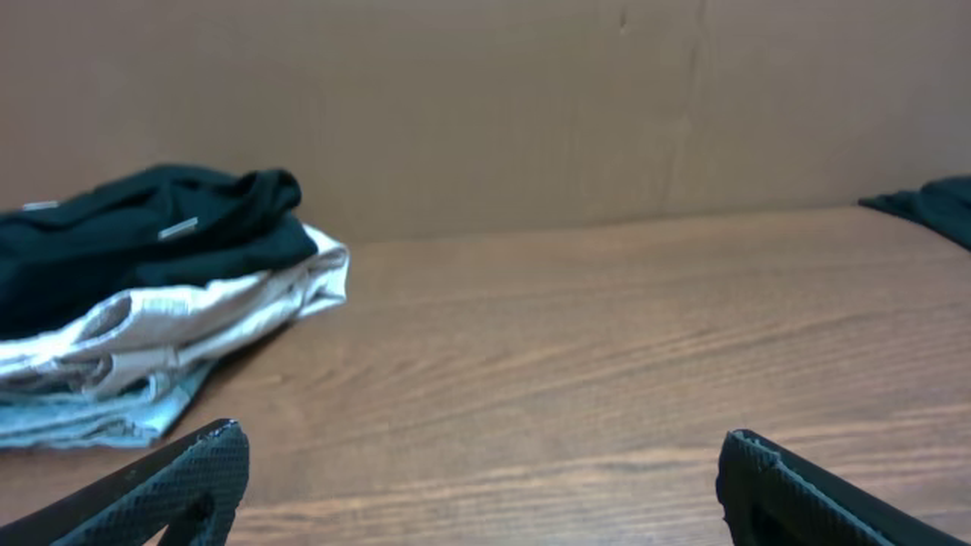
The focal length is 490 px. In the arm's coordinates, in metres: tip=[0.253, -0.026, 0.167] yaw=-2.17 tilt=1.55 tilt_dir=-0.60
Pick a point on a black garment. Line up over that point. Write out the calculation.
Black garment: at (85, 251)
Where the gripper would land: below the picture
Gap right in the picture ≈ -0.264 m
Gap up in the picture ≈ 0.223 m
Picture right, in the arm's axes = (cos(yaw), sin(yaw)) = (cos(-2.17), sin(-2.17)) = (-0.564, -0.826)
Picture up, in the arm's axes = (-sin(yaw), cos(yaw)) = (0.826, -0.564)
Move = gap right × picture right + gap up × picture up = -0.264 × (-0.564, -0.826) + 0.223 × (0.826, -0.564) = (0.333, 0.092) m
Target = tip + move = (0.253, -0.026) + (0.333, 0.092) = (0.586, 0.066) m
Distance to move = √(0.333² + 0.092²) = 0.345 m
Lined up before moving (within 0.02 m)? 0.345 ≥ 0.02, so no
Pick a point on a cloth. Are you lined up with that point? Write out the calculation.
Cloth: at (163, 328)
Where the gripper would land: below the picture
Gap right in the picture ≈ -0.198 m
Gap up in the picture ≈ 0.183 m
Picture right, in the arm's axes = (cos(yaw), sin(yaw)) = (cos(-2.17), sin(-2.17)) = (-0.564, -0.826)
Picture up, in the arm's axes = (-sin(yaw), cos(yaw)) = (0.826, -0.564)
Move = gap right × picture right + gap up × picture up = -0.198 × (-0.564, -0.826) + 0.183 × (0.826, -0.564) = (0.263, 0.060) m
Target = tip + move = (0.253, -0.026) + (0.263, 0.060) = (0.516, 0.034) m
Distance to move = √(0.263² + 0.060²) = 0.270 m
Lined up (within 0.02 m)? 0.270 ≥ 0.02, so no
